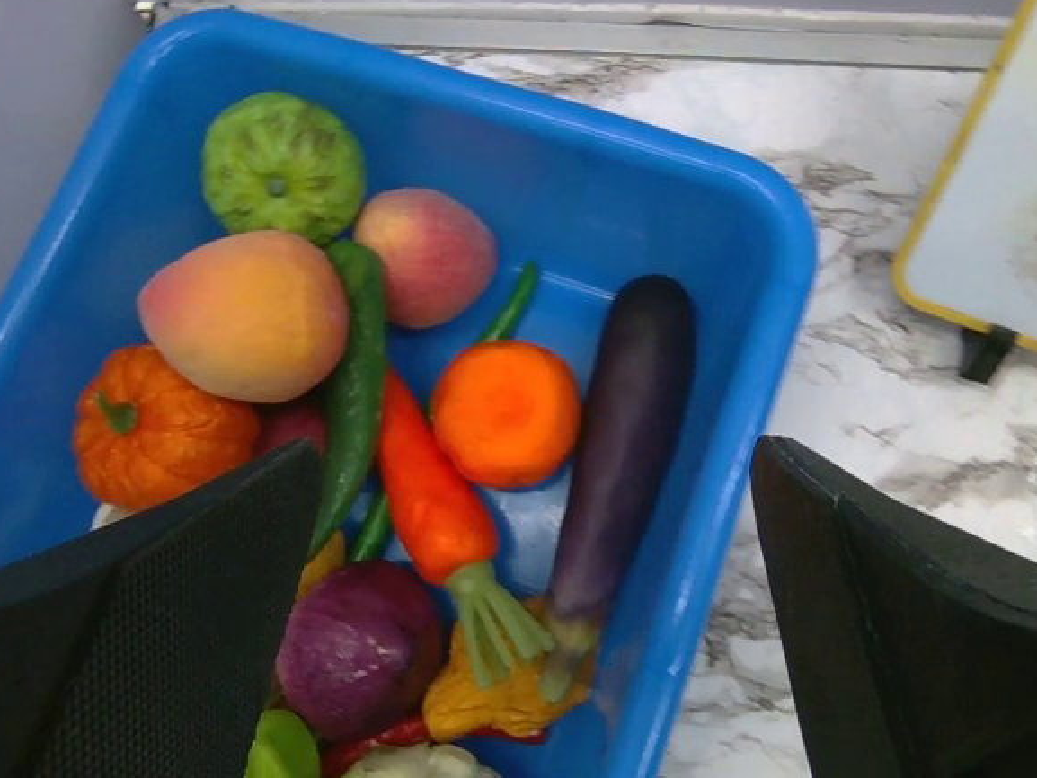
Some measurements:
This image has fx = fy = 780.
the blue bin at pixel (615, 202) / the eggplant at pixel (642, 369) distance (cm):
8.0
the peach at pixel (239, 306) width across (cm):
7.3
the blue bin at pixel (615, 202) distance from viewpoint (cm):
35.4
